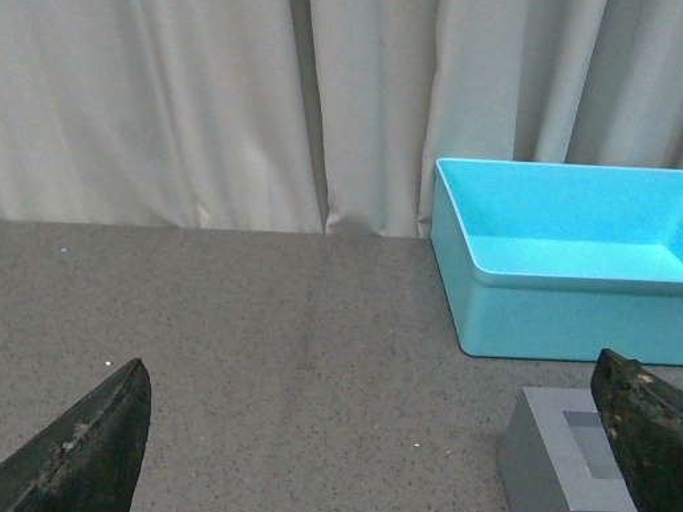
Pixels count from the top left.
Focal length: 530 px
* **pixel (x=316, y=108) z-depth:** 59.8 centimeters
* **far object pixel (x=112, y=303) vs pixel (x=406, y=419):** pixel (x=112, y=303)
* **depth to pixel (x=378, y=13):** 54.6 centimeters
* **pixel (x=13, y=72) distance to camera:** 57.0 centimeters
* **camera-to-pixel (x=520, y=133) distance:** 63.5 centimeters
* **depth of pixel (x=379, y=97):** 58.8 centimeters
